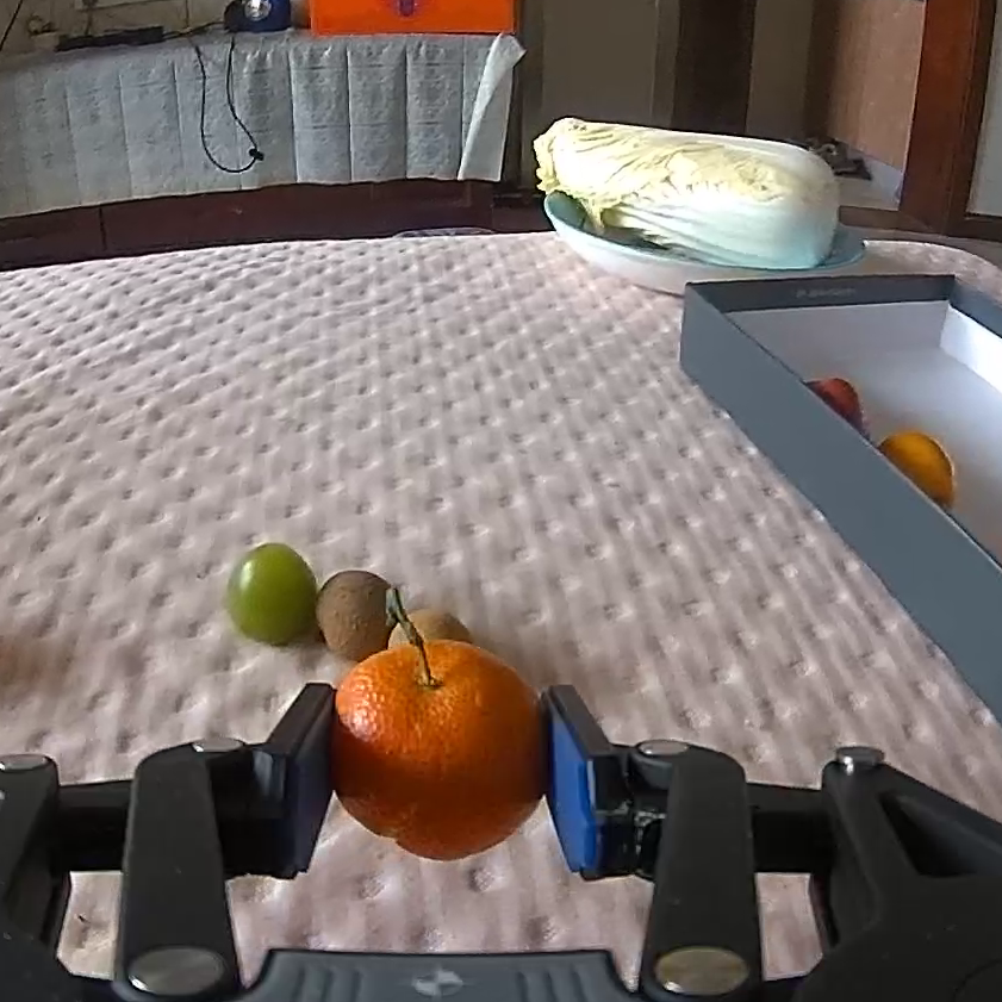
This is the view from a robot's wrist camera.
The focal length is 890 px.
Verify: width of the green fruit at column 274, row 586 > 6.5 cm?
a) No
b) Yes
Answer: a)
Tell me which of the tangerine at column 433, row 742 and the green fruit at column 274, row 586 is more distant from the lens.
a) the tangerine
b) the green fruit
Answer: b)
